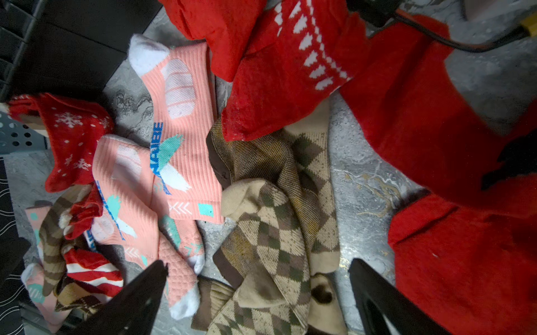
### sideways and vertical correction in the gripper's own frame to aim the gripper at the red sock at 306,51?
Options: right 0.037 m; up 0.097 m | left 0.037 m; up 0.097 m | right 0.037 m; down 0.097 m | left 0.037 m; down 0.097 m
right 0.037 m; up 0.097 m

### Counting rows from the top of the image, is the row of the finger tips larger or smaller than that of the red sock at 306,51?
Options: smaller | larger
larger

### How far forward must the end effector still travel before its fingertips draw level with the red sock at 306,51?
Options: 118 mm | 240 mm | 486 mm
118 mm

